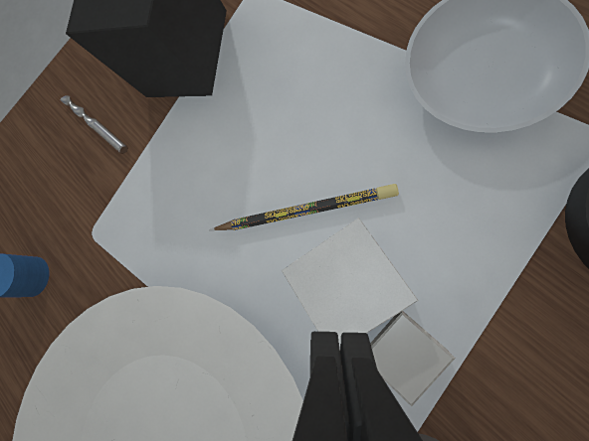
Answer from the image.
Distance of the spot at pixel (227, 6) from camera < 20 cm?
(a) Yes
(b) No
b

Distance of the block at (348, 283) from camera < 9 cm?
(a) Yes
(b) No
b

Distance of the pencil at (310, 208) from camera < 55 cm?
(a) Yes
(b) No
a

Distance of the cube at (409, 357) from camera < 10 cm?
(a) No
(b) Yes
a

